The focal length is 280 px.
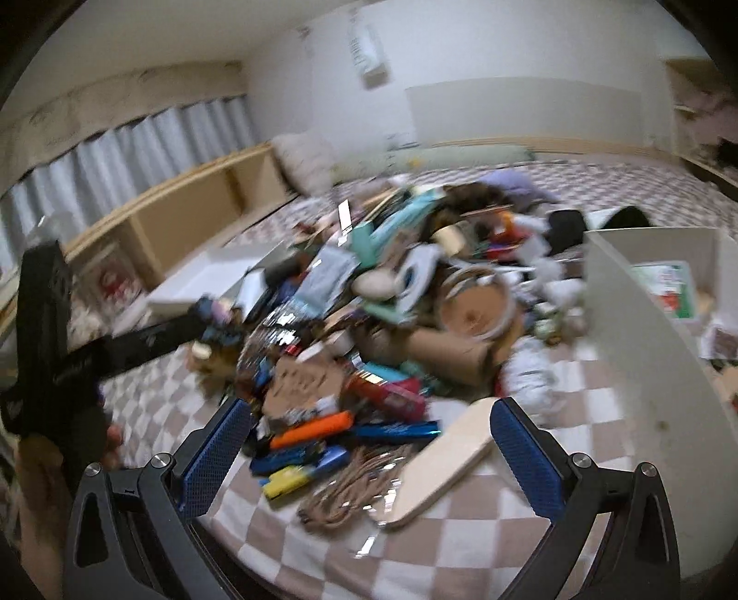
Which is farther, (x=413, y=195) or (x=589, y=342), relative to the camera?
(x=413, y=195)

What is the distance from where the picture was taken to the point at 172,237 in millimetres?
874

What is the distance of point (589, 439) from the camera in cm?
16.8

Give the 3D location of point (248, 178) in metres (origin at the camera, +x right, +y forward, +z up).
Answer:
(-0.577, 1.128, 0.653)

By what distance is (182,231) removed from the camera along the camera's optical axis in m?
0.915

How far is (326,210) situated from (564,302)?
2.750 ft

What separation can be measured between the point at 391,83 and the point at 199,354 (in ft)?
4.348

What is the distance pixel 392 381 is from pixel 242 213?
1281 mm

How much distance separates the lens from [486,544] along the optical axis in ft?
0.452

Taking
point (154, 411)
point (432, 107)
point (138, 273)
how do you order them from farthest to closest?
point (432, 107)
point (138, 273)
point (154, 411)

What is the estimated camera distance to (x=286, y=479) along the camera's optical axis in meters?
0.202

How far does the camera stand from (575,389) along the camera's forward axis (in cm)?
21.0

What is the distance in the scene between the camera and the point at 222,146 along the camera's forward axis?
1078mm

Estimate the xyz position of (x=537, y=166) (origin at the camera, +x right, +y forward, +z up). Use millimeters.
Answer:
(623, 830, 570)

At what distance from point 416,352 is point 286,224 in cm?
78.6

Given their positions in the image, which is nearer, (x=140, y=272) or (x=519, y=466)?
(x=519, y=466)

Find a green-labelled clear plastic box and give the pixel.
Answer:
(668,285)

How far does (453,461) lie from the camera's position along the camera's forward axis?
0.610 ft
